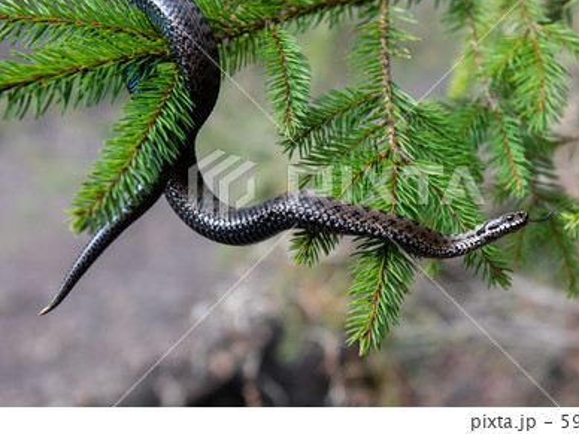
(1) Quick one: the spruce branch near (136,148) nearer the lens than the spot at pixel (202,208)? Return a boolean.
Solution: True
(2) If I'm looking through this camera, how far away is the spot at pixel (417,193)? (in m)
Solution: 0.472 metres
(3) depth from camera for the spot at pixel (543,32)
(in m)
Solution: 0.543 metres
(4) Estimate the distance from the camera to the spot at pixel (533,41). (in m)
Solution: 0.538 metres
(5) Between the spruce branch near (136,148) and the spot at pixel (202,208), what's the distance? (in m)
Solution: 0.085 metres
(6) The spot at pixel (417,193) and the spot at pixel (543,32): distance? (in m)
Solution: 0.159 metres
